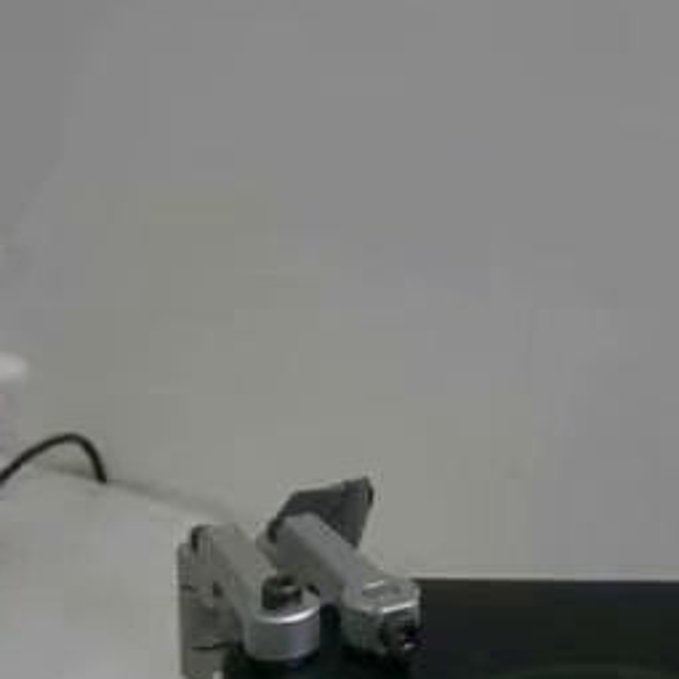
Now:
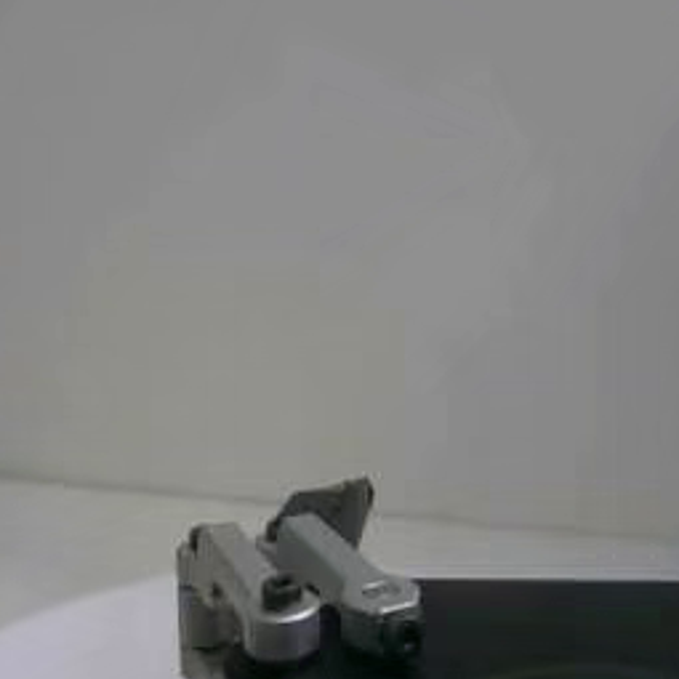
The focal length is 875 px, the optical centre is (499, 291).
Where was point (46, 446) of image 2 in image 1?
[177, 464]
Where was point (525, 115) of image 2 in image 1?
out of view
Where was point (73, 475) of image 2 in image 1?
[202, 498]
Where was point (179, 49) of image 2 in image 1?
[323, 43]
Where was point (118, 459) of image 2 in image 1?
[246, 488]
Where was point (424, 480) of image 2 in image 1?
[568, 559]
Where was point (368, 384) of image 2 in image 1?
[512, 445]
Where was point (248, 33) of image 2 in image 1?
[400, 26]
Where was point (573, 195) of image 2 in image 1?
out of view
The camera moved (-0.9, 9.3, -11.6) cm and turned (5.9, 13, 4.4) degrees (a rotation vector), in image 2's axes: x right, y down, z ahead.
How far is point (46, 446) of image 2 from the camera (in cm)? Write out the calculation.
Match in image 1: (177, 464)
Lens distortion: small
With the camera's turn undone = (177, 464) rotated by (-5.9, -13, -4.4) degrees = (-67, 624)
Disparity in y = 624 - 446 = 178 px
Pixels from centre = 624 - 291 = 333 px
Depth = (focal length * move down - pixels from centre * move ahead) / disparity = (875 * 9.3 - 333 * (-11.6)) / 178 = (8137.5 - (-3862.8)) / 178 = 12000.3 / 178 = 67.4 cm
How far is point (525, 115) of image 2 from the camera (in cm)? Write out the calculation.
Match in image 1: out of view, so can't triangulate
Depth by eye ≈ 66.2 cm
